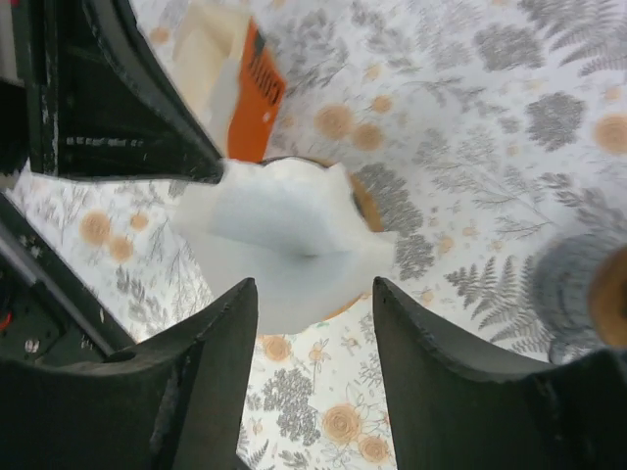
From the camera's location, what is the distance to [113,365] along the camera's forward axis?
0.067 metres

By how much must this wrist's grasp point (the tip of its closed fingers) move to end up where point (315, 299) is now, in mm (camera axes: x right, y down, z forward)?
(1, 10, 42)

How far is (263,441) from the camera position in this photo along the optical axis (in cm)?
41.7

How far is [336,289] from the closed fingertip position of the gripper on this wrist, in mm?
41

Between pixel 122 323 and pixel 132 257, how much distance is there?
0.255ft

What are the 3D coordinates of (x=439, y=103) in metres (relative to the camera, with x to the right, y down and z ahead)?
(0.131, -0.146, 0.409)

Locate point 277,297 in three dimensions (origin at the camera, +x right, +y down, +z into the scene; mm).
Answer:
(-21, 31, 203)

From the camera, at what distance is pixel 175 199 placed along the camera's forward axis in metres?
0.440

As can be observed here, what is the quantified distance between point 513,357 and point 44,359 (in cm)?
53.4

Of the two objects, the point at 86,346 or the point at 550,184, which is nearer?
the point at 550,184

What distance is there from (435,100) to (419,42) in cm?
6.7

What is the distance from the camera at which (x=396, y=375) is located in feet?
0.357

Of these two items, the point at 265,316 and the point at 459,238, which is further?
the point at 459,238

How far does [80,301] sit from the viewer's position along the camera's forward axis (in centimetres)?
45.9

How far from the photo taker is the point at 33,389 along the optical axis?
0.127 feet

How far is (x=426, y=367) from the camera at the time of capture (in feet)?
0.259

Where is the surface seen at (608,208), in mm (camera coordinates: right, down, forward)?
(296, -32, 385)

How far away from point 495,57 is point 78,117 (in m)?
0.404

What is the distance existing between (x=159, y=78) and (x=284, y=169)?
72 mm

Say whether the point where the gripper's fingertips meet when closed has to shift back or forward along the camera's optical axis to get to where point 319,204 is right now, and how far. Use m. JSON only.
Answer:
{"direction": "forward", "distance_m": 0.048}

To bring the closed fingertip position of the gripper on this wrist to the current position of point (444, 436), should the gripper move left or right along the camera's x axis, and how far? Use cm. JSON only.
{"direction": "right", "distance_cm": 2.5}

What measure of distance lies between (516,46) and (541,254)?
0.724ft

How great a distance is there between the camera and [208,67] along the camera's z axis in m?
0.327

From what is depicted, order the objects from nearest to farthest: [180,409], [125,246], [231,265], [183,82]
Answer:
[180,409] < [231,265] < [183,82] < [125,246]

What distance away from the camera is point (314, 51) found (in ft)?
1.402

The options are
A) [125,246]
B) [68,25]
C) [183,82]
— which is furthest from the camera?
[125,246]

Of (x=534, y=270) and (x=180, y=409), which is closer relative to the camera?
(x=180, y=409)
